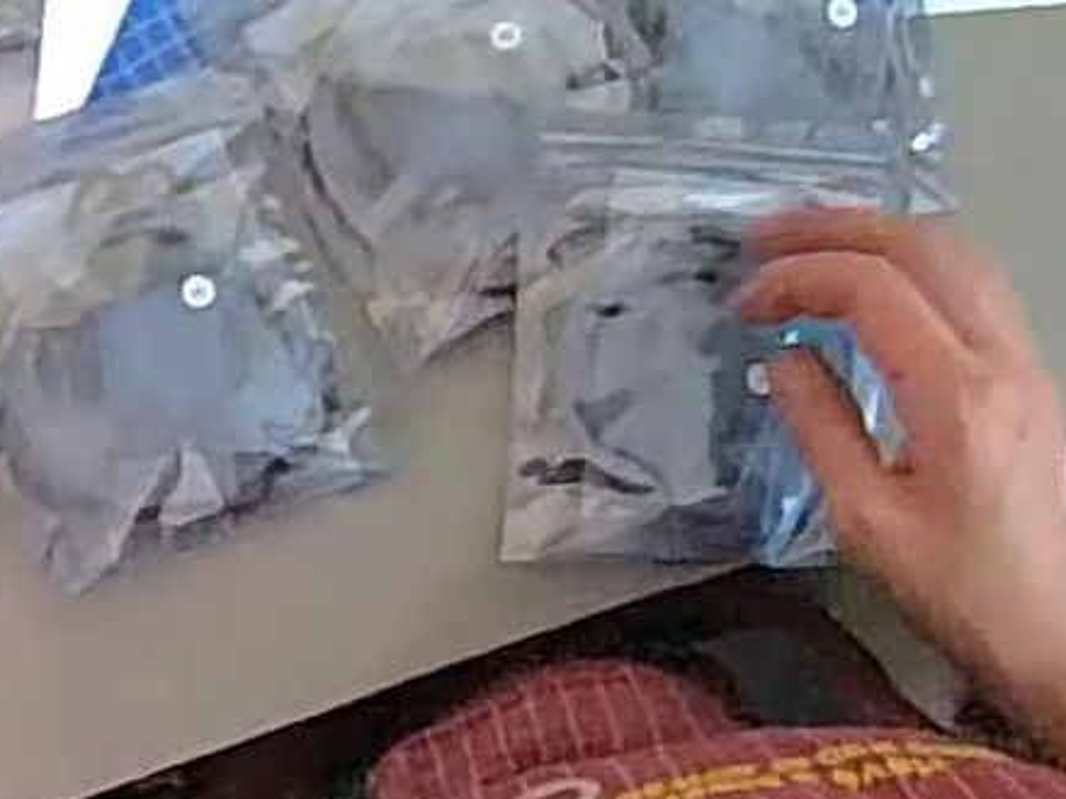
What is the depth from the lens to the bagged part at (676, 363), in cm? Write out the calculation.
Opposite edges: (706, 120), (706, 565)
Real span across the line of sight ≈ 14.8 cm
Span in pixels = 565 − 120 = 445 px
Focal length ≈ 1670 px
Distance = focal length × real span ÷ span in pixels = 1670 × 14.8 ÷ 445 = 55.5 cm
